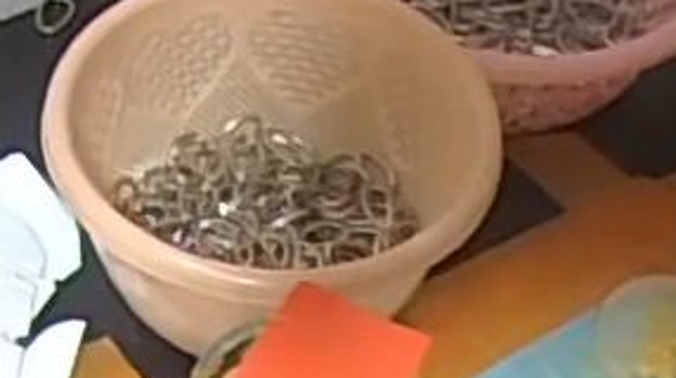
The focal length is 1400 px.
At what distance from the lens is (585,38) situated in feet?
2.372

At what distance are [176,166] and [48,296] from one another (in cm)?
8.4

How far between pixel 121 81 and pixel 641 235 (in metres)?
0.254

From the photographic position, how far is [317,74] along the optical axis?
63.1 centimetres

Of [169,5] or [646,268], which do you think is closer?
[169,5]

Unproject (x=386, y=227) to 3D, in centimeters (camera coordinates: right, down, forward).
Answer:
(2.1, 1.7, 60.7)

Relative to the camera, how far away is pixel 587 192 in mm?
675

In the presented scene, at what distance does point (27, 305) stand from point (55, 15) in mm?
192

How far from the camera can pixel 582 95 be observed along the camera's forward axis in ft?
2.130

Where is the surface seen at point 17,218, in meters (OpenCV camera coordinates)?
(-0.142, 0.013, 0.613)

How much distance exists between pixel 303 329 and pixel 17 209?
0.712 feet

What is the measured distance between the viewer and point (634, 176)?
2.239 ft

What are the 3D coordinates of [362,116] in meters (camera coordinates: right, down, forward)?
(0.011, -0.033, 0.631)

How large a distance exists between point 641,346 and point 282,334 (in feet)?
0.714

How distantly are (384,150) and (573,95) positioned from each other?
0.301 ft

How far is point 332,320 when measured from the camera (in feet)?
1.494

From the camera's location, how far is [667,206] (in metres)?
0.675

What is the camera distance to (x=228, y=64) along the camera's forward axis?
24.87 inches

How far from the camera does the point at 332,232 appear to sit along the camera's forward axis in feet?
2.004
